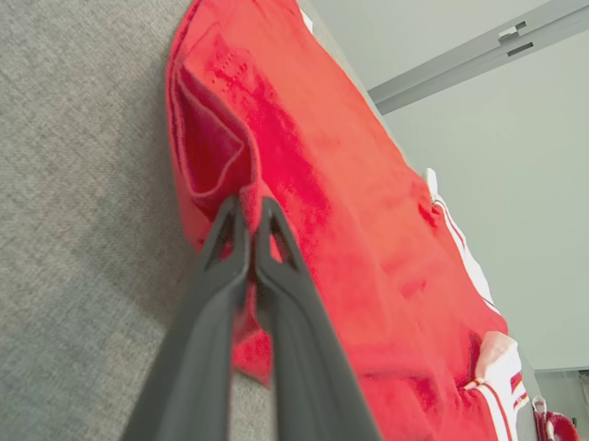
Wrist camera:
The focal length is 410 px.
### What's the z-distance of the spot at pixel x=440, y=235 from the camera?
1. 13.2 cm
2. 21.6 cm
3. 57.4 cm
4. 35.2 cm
4

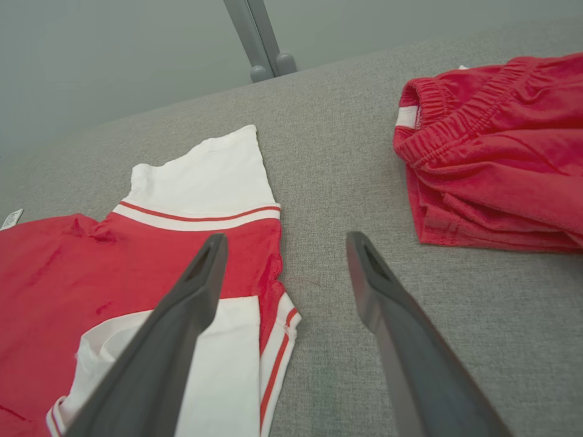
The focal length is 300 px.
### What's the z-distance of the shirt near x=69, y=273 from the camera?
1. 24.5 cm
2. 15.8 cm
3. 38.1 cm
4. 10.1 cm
1

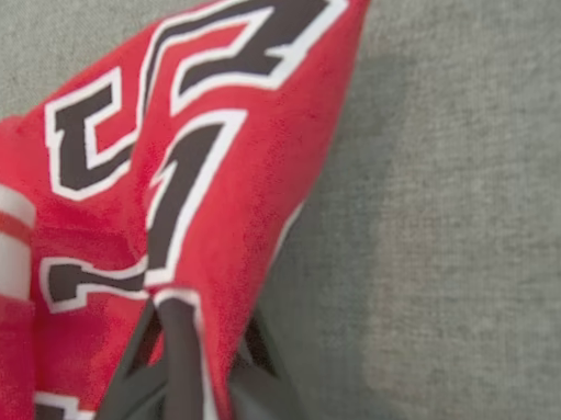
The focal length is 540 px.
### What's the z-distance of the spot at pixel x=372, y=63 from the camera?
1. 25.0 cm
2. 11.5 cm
2

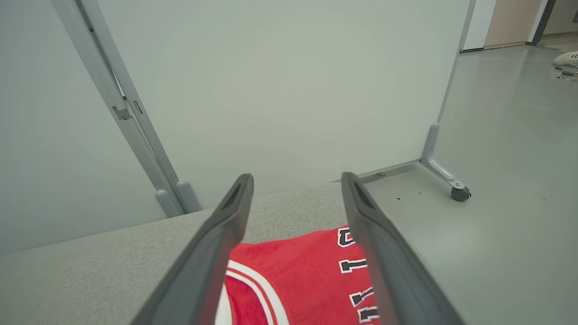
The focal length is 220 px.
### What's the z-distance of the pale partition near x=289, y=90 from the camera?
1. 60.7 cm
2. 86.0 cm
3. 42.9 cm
1

